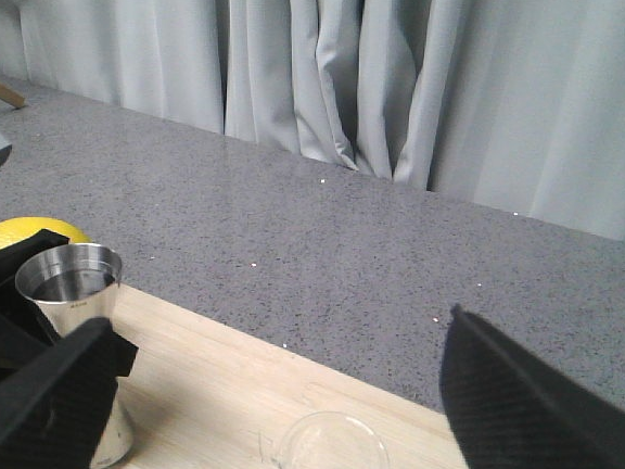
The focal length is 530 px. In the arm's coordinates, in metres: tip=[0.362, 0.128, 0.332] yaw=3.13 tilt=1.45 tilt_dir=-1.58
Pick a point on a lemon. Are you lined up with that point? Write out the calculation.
Lemon: at (12, 230)
Where the gripper would land if lowered straight down: below the picture
Error right in the picture ≈ -0.192 m
Error up in the picture ≈ 0.243 m
Picture right, in the arm's axes = (cos(yaw), sin(yaw)) = (cos(3.13), sin(3.13)) = (-1.000, 0.012)
Picture up, in the arm's axes = (-sin(yaw), cos(yaw)) = (-0.012, -1.000)
Move = error right · picture right + error up · picture up = -0.192 · (-1.000, 0.012) + 0.243 · (-0.012, -1.000) = (0.189, -0.245) m
New position = tip + move = (0.362, 0.128) + (0.189, -0.245) = (0.551, -0.117) m
Distance to move = √(0.189² + (-0.245)²) = 0.309 m
Lined up (within 0.02 m)? 0.309 ≥ 0.02, so no
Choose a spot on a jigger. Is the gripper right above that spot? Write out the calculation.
Jigger: at (72, 281)
Where the gripper would land if lowered straight down: below the picture
Error right in the picture ≈ -0.106 m
Error up in the picture ≈ 0.131 m
Picture right, in the arm's axes = (cos(yaw), sin(yaw)) = (cos(3.13), sin(3.13)) = (-1.000, 0.012)
Picture up, in the arm's axes = (-sin(yaw), cos(yaw)) = (-0.012, -1.000)
Move = error right · picture right + error up · picture up = -0.106 · (-1.000, 0.012) + 0.131 · (-0.012, -1.000) = (0.104, -0.132) m
New position = tip + move = (0.362, 0.128) + (0.104, -0.132) = (0.466, -0.004) m
Distance to move = √(0.104² + (-0.132)²) = 0.168 m
Lined up (within 0.02 m)? 0.168 ≥ 0.02, so no
